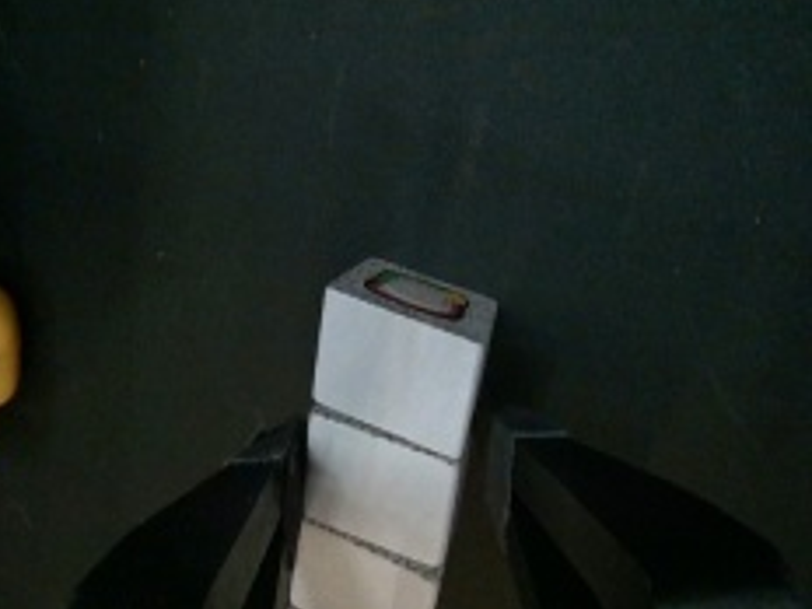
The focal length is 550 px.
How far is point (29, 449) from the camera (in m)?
0.21
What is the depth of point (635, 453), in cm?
14.1
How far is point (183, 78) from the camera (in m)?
0.16
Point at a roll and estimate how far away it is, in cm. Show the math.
Position in the image: (390, 547)
Edges: (307, 492), (452, 519)
Span in the image = √((452 - 307)² + (519 - 492)²) = 147 px
Real span ≈ 3.4 cm
Depth = focal length · real span / span in the image = 550 · 3.4 / 147 = 12.7 cm
